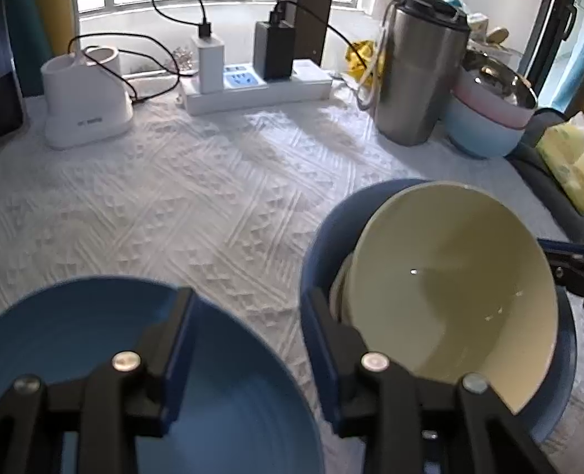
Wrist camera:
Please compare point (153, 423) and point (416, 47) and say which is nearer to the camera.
point (153, 423)
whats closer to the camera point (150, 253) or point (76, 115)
point (150, 253)
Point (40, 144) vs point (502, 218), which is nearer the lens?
point (502, 218)
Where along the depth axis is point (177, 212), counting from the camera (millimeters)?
258
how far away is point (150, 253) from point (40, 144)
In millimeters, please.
197
